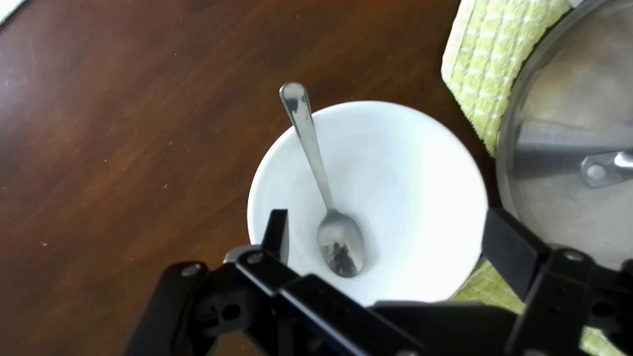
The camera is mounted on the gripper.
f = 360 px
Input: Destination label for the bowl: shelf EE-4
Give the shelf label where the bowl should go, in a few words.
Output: Shelf EE-4
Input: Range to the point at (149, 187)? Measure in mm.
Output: 246mm.
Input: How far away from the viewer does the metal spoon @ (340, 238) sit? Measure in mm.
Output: 227mm.
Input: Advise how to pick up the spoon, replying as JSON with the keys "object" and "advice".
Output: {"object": "spoon", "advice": "Grip it by the handle and lift it gently."}
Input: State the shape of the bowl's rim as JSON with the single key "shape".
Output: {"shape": "round"}
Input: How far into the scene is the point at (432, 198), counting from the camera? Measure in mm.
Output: 211mm.
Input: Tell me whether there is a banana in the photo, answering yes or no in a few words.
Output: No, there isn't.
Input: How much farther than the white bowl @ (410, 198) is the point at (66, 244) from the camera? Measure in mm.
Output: 44mm.
